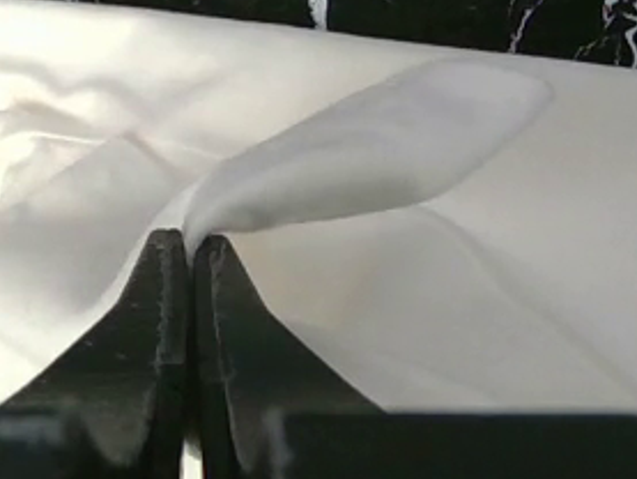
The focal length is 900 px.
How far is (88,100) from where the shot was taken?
1.028 feet

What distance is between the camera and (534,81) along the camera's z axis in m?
0.27

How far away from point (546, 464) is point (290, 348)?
0.06m

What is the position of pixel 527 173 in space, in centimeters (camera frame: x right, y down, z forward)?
(6.1, -2.0, 27.3)

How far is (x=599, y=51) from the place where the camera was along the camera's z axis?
26.7cm

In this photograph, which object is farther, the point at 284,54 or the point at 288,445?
the point at 284,54

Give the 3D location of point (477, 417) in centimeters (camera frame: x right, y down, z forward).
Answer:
(0.6, 0.7, 3.6)

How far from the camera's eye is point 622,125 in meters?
0.27

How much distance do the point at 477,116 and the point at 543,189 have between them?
0.03m

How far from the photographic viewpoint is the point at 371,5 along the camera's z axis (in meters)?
0.28

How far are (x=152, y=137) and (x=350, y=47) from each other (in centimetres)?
7.5

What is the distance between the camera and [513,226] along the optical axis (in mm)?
277

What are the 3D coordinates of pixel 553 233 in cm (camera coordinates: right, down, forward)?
(6.7, -0.2, 27.4)

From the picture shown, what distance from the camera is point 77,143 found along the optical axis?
0.31m

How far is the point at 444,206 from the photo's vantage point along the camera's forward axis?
0.916 ft

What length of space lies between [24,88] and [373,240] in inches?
5.55

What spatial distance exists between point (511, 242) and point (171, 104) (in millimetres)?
119

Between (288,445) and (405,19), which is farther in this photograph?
(405,19)

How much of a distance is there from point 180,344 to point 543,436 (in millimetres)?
67

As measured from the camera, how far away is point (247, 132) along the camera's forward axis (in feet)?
0.97
